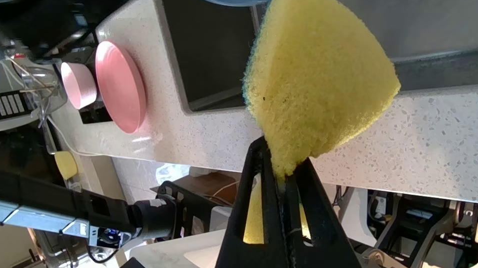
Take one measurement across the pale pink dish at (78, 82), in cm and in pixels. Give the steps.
True size ≈ 11.1 cm
Edge pixels: (71, 62), (87, 105)
Size in the image = sqrt((87 - 71)^2 + (105 - 62)^2) = 46 px
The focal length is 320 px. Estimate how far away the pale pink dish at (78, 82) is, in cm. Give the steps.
Distance = focal length * true size / size in the image = 320 * 11.1 / 46 = 77.2 cm
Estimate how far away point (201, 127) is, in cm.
55.8
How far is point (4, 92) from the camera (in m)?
1.21
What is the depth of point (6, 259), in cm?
318.1
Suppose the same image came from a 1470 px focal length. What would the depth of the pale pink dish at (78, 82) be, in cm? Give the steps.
Distance = focal length * true size / size in the image = 1470 * 11.1 / 46 = 354.7 cm
